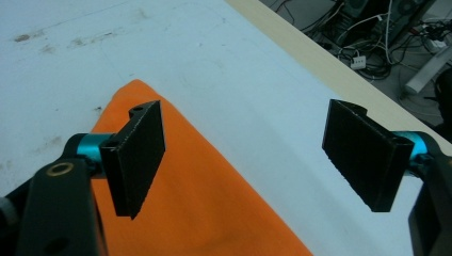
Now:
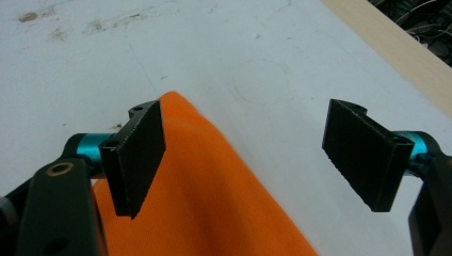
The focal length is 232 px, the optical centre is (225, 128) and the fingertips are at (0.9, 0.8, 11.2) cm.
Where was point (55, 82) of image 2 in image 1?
[48, 82]
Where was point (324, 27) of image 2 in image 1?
[248, 36]
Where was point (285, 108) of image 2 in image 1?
[220, 89]
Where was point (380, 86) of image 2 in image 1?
[285, 73]
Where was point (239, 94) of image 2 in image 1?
[186, 82]
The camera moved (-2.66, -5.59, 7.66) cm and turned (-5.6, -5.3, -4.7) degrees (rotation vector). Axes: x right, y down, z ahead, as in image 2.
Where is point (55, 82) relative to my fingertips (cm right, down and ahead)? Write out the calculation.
Same point in image 1: (48, 82)
Lens distortion: small
With the camera's turn undone = (48, 82) rotated by (5.6, 5.3, 4.7) degrees = (81, 48)
Disparity in y = 48 − 82 = -34 px
Pixels from centre = 48 − 128 = -80 px
Depth = (focal length × move down − pixels from centre × move ahead) / disparity = (232 × (-5.59) − (-80) × 7.66) / (-34) = (-1296.88 − (-612.8)) / (-34) = -684.08 / (-34) = 20.1 cm
Right of the camera = (x − centre x) × depth / focal length = (55 − 225) × 20.1 / 232 = -14.7 cm
Down from the camera = (y − centre y) × depth / focal length = (82 − 128) × 20.1 / 232 = -4.0 cm
From the fingertips = (right, down, depth) − fingertips = (-14.7, -4.0, 20.1) − (0.9, 0.8, 11.2) = (-15.6, -4.8, 8.9) cm
Between the fingers? no
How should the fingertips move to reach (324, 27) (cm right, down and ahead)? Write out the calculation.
Same point in image 1: (248, 36)
Lens distortion: small
With the camera's turn undone = (248, 36) rotated by (5.6, 5.3, 4.7) degrees = (280, 10)
Disparity in x = 280 − 324 = -44 px
Pixels from centre = 280 − 225 = 55 px
Depth = (focal length × move right − pixels from centre × move ahead) / disparity = (232 × (-2.66) − 55 × 7.66) / (-44) = (-617.12 − 421.3) / (-44) = -1038.42 / (-44) = 23.6 cm
Right of the camera ≈ 10.2 cm
Down from the camera ≈ -10.4 cm
From the fingertips = (right, down, depth) − fingertips = (10.2, -10.4, 23.6) − (0.9, 0.8, 11.2) = (9.3, -11.2, 12.4) cm
Between the fingers? no
